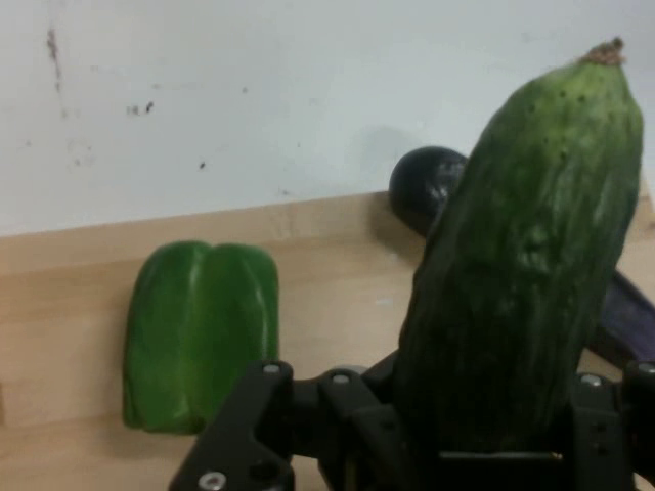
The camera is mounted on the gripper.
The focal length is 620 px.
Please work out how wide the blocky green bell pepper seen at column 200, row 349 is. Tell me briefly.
Around 6.1 centimetres, I'd say.
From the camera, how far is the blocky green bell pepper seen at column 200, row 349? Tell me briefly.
Close to 24.2 centimetres.
